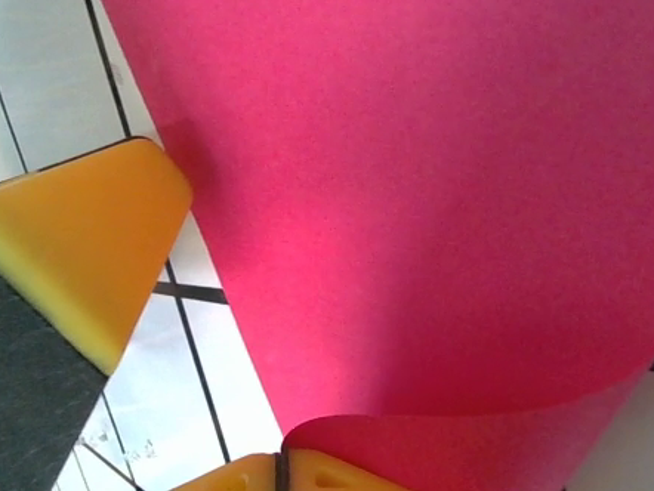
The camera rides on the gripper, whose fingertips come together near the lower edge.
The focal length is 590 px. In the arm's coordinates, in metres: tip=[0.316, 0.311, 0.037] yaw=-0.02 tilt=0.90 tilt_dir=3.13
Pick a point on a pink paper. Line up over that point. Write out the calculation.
Pink paper: pixel (429, 116)
Where the gripper would land: (337, 450)
Gap right in the image: about 0.004 m
Gap up in the image: about 0.055 m
Image right, in the arm's axes = (cos(yaw), sin(yaw)) = (cos(-0.02), sin(-0.02)) = (1.000, -0.020)
Image up, in the arm's axes = (-sin(yaw), cos(yaw)) = (0.020, 1.000)
Move = gap right * image right + gap up * image up = 0.004 * (1.000, -0.020) + 0.055 * (0.020, 1.000) = (0.005, 0.055) m
Goal = tip + move = (0.316, 0.311) + (0.005, 0.055) = (0.321, 0.366) m
Distance to move = sqrt(0.005^2 + 0.055^2) = 0.055 m
Lined up to begin with (within 0.02 m)? 0.055 >= 0.02, so no
